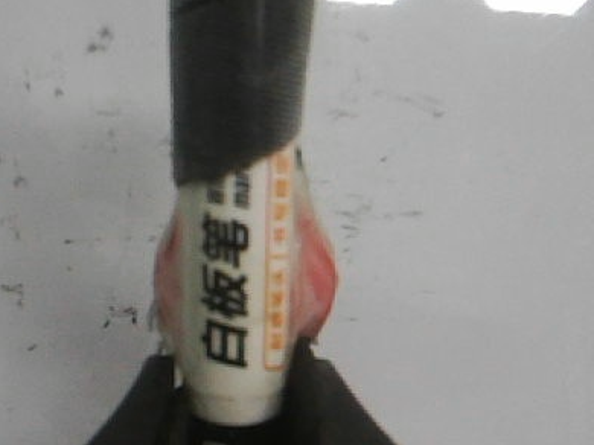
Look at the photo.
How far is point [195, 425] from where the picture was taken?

0.102 meters from the camera.

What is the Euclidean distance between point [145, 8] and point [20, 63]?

Approximately 0.032 meters.

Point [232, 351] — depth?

Estimated at 0.097 meters.

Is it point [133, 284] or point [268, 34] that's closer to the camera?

Point [268, 34] sits closer.

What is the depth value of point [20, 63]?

Looks like 0.171 meters.

